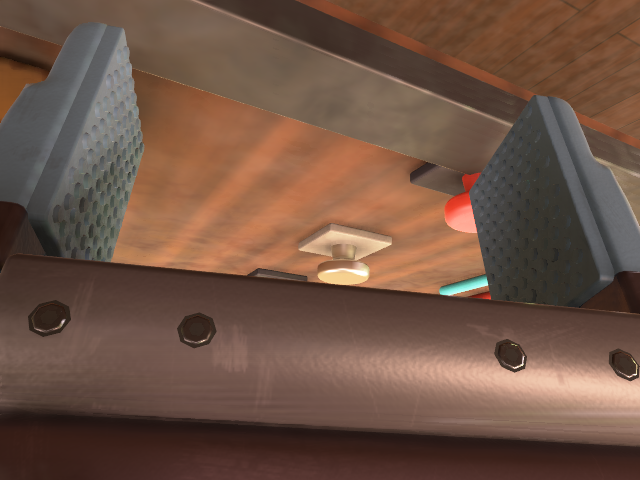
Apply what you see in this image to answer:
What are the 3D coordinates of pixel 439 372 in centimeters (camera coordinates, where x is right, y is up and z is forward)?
(1.6, -1.8, 6.6)

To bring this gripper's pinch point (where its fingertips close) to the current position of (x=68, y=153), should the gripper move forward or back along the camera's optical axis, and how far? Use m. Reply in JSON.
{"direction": "back", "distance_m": 0.044}

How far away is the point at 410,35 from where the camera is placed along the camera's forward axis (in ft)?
4.116

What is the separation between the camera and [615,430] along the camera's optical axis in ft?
0.215

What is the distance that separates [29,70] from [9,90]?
0.013 metres

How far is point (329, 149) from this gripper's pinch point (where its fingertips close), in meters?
0.154

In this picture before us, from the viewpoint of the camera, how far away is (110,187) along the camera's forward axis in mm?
106

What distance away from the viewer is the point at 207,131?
26.7 cm

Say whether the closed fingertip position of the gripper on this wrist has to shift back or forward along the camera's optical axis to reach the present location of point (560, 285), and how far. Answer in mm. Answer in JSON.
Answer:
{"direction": "back", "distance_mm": 28}

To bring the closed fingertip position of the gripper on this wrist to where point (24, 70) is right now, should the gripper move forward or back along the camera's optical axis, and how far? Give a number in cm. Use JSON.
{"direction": "forward", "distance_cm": 8.5}

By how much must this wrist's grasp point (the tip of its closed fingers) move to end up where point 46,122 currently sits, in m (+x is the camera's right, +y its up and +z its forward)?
(-0.049, -0.010, -0.042)

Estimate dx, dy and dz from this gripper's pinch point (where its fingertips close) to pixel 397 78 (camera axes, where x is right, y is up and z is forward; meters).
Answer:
(0.031, 0.037, 0.077)

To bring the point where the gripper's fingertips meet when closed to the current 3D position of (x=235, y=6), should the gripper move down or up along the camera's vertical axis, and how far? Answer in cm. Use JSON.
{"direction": "up", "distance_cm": 5.3}

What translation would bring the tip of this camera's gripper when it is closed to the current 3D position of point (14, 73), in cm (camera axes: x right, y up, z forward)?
(-13.3, 4.1, 8.3)

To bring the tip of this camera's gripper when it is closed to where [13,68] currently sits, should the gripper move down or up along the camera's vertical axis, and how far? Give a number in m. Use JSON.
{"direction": "up", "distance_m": 0.043}

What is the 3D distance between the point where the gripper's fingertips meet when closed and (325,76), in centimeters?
8.4

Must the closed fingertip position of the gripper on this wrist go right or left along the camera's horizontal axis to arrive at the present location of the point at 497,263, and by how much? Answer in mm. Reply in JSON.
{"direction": "right", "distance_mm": 44}

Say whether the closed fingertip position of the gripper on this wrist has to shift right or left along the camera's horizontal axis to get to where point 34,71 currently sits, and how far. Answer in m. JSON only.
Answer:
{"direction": "left", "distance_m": 0.127}
